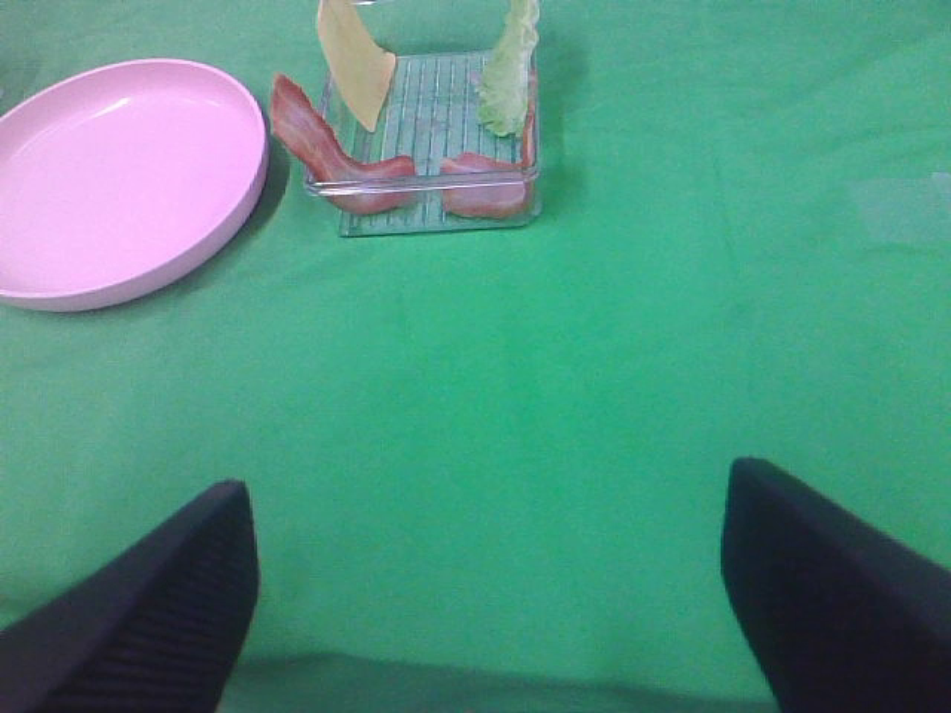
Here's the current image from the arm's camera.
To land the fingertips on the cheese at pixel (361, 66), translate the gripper 6.6 cm left, 5.8 cm up and 42.7 cm forward.
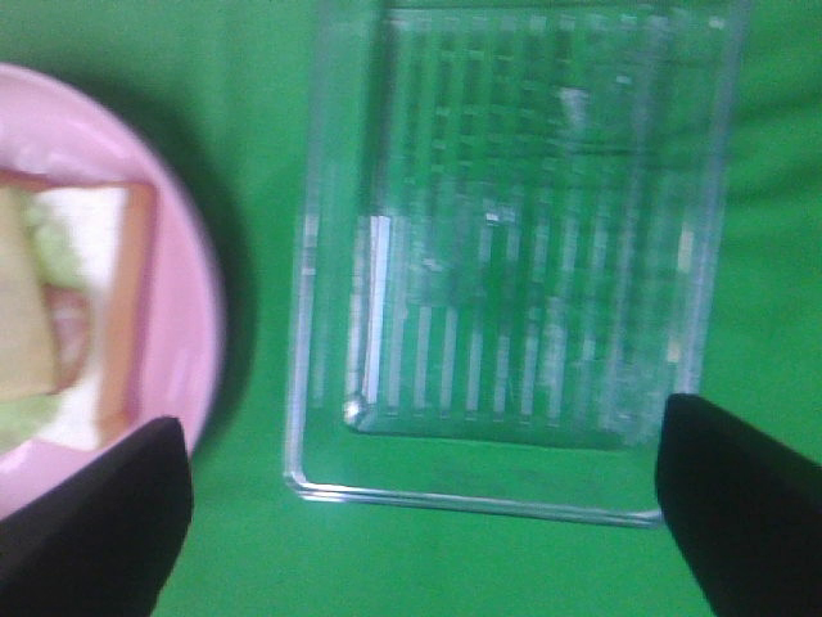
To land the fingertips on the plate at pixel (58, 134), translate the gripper 14.3 cm left, 3.4 cm up and 17.6 cm forward.
